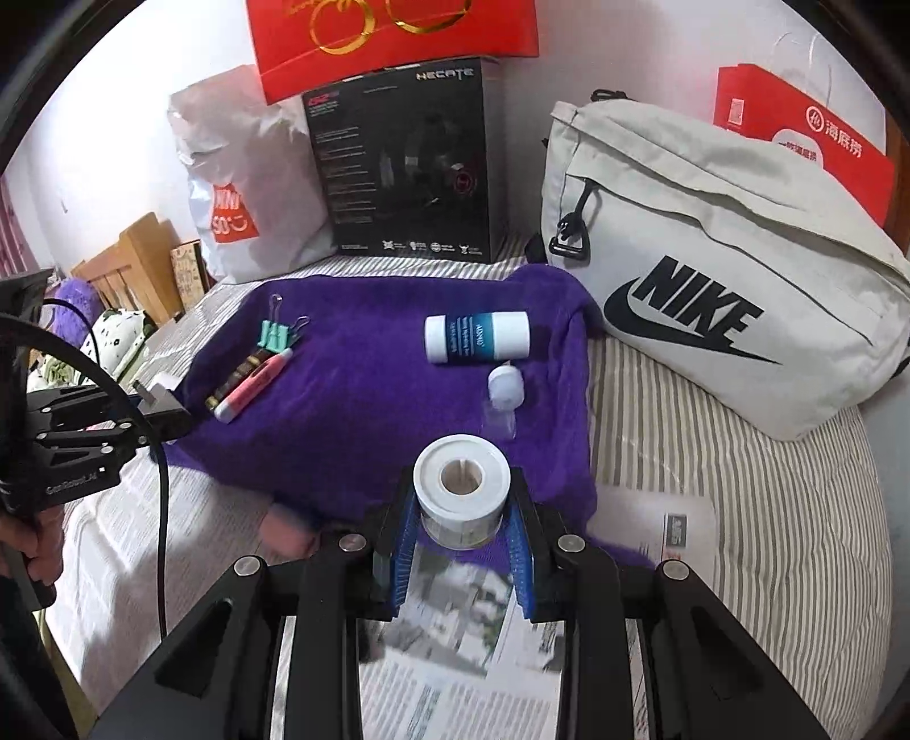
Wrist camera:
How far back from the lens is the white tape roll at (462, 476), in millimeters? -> 109
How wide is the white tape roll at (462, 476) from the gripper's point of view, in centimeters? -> 2.6
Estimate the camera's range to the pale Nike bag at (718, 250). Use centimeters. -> 17.5
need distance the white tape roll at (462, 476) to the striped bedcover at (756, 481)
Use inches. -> 8.9
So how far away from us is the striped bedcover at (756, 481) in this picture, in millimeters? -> 179
